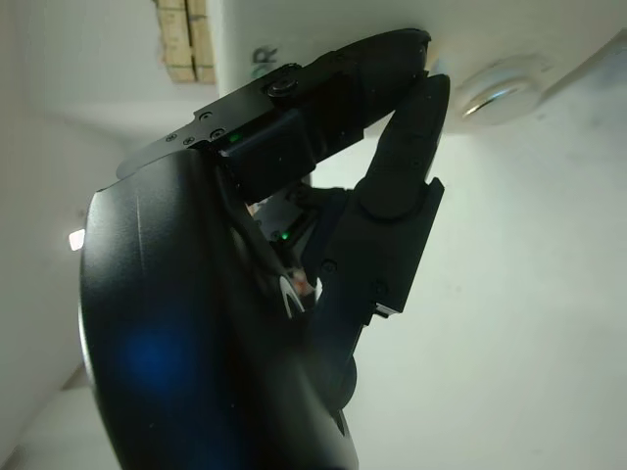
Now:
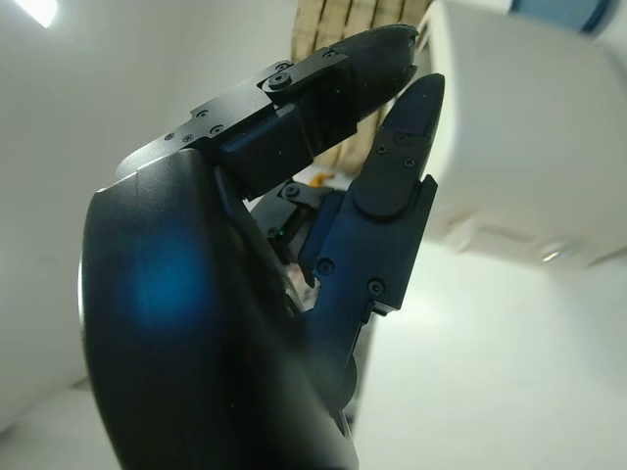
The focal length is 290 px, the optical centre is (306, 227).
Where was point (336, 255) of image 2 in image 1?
moved
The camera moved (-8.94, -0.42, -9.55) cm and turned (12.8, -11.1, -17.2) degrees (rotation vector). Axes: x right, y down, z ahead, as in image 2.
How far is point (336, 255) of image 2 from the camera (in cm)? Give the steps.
In image 1: it moved, so can't triangulate
Estimated depth ≈ 8.0 cm
